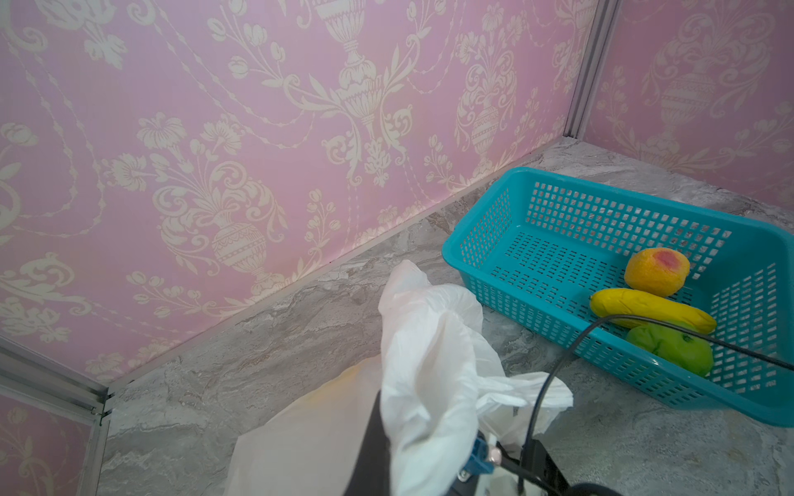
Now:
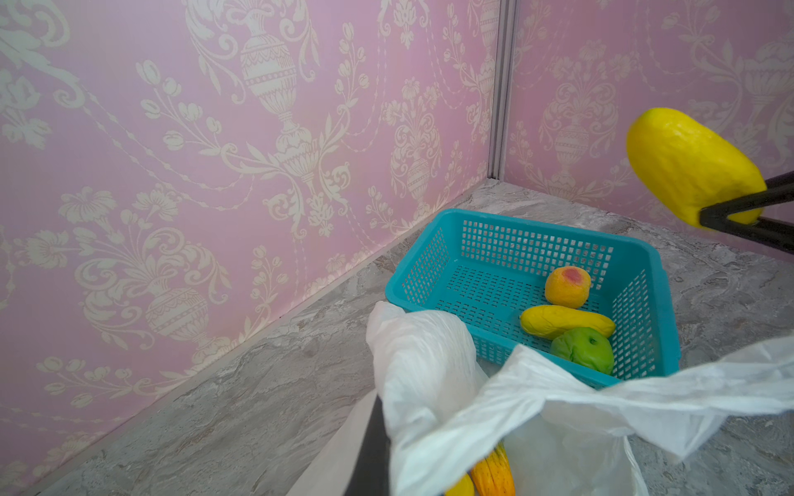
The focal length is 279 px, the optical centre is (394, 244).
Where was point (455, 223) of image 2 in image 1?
[524, 184]
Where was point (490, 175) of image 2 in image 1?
[567, 133]
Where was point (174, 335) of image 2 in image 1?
[236, 266]
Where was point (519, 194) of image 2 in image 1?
[601, 157]
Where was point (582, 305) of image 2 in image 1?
[671, 295]
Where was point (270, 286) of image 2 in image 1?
[323, 231]
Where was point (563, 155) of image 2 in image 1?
[670, 113]
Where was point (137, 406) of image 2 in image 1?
[205, 324]
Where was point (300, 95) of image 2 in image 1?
[367, 20]
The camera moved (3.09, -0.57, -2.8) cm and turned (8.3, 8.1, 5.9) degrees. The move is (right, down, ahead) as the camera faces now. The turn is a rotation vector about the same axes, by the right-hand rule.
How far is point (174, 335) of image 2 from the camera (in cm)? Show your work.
Same point in image 1: (236, 266)
Lens distortion: small
Corrected for the turn = (236, 266) rotated by (-8.3, -8.1, -5.9) degrees = (179, 332)
Disparity in x = 179 − 174 = 5 px, too small to triangulate
Depth by eye ≈ 48.0 cm
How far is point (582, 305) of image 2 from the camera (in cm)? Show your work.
Same point in image 1: (671, 295)
Lens distortion: small
Corrected for the turn = (671, 295) rotated by (-8.3, -8.1, -5.9) degrees = (613, 305)
Disparity in x = 613 − 582 = 31 px
Pixels from centre = 613 − 394 = 219 px
Depth = (focal length × move right − pixels from centre × move ahead) ÷ disparity = (279 × 3.09 − 219 × (-2.8)) ÷ 31 = (862.11 − (-613.2)) ÷ 31 = 1475.31 ÷ 31 = 47.6 cm
